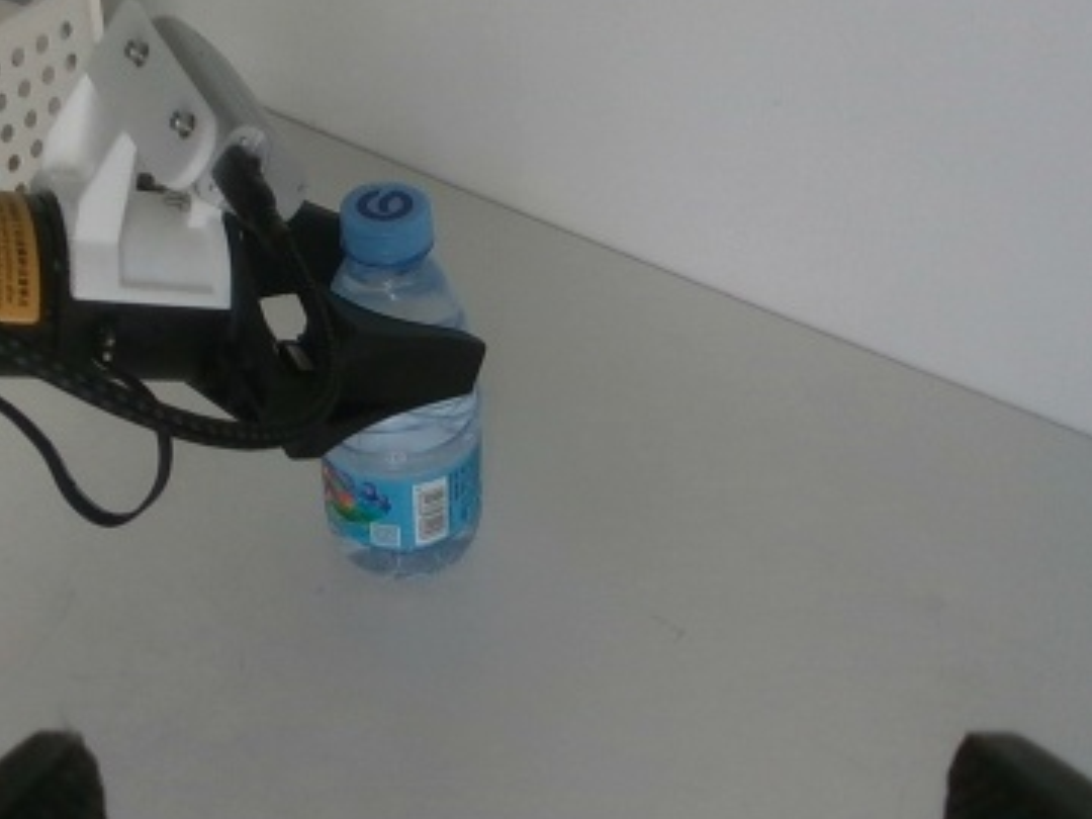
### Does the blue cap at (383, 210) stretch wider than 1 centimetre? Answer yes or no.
Yes

